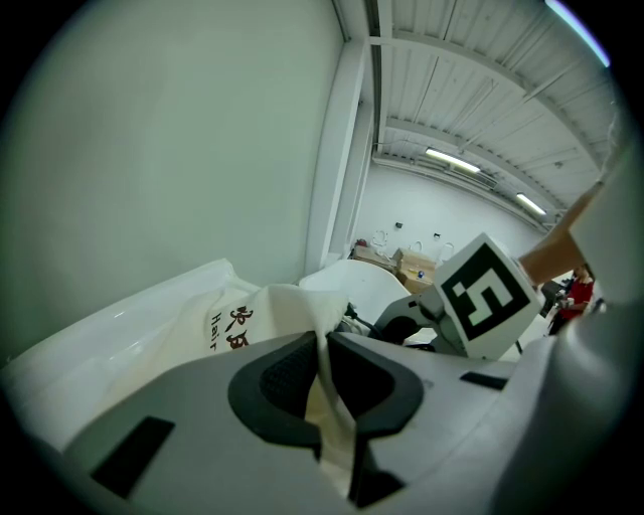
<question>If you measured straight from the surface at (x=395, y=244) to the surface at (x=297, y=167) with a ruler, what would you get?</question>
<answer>409.9 cm</answer>
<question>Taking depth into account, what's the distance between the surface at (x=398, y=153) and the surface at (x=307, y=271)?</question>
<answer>420.9 cm</answer>
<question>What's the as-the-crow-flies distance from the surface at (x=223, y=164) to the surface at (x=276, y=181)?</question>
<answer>28.7 cm</answer>
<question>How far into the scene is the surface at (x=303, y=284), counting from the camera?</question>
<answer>75.8 cm</answer>
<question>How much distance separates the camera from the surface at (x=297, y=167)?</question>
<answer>74.5 cm</answer>
